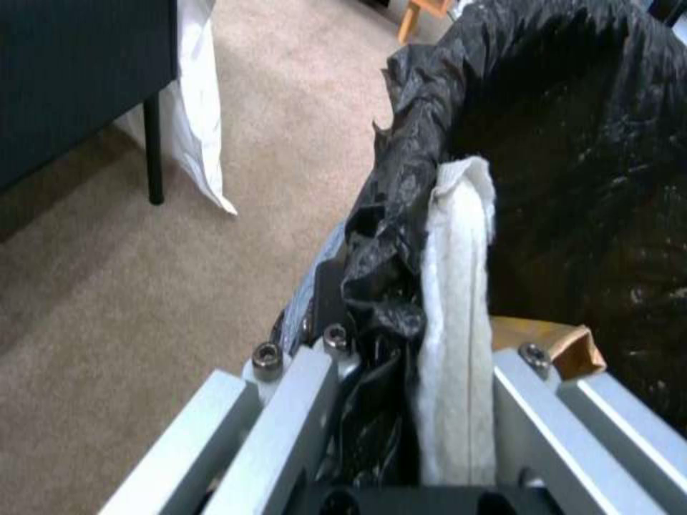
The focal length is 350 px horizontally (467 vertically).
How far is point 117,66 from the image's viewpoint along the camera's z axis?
1.506ft

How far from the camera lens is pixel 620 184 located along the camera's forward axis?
6.84 inches

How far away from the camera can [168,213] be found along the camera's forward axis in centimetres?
66.6

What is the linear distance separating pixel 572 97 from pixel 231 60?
3.493 ft

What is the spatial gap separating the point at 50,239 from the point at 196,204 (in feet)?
0.766

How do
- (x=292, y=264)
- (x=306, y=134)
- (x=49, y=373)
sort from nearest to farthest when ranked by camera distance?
(x=49, y=373)
(x=292, y=264)
(x=306, y=134)

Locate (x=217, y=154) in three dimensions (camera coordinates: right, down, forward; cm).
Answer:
(-24.0, -14.7, 67.0)

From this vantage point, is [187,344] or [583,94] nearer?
[583,94]

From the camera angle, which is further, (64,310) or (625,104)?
(64,310)

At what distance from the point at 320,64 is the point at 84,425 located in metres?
1.060

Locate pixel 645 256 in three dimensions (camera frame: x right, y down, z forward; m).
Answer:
(0.159, 0.000, 0.185)

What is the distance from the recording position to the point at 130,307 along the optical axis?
0.544 metres

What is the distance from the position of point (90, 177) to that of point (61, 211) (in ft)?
0.260

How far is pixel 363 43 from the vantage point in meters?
1.465

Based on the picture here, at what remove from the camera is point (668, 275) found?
18.3 centimetres

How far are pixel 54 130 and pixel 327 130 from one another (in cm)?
68.6

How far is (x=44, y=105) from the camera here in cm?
39.0

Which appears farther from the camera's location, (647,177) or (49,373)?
(49,373)

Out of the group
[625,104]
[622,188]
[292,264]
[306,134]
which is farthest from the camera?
[306,134]

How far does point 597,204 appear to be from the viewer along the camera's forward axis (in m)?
0.184

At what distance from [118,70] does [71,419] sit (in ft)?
1.130

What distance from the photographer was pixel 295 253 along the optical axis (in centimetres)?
71.6

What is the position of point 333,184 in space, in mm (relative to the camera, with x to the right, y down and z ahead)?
(-26, -137, 879)
